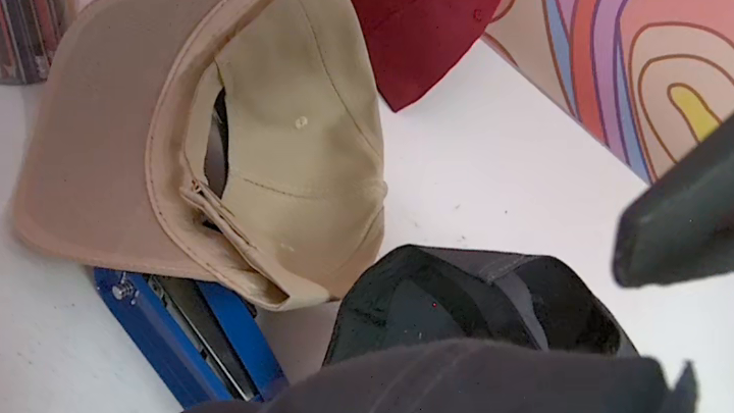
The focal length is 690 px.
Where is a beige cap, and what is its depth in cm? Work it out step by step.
Location: (257, 35)
Edge pixels: (52, 66), (382, 148)
Size in pixels = √((382 − 52)² + (148 − 66)²) = 340 px
True size ≈ 20.3 cm
Distance = focal length × true size / size in pixels = 690 × 20.3 / 340 = 41.2 cm
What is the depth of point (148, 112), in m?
0.39
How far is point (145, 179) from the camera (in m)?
0.37
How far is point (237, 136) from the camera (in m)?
0.43
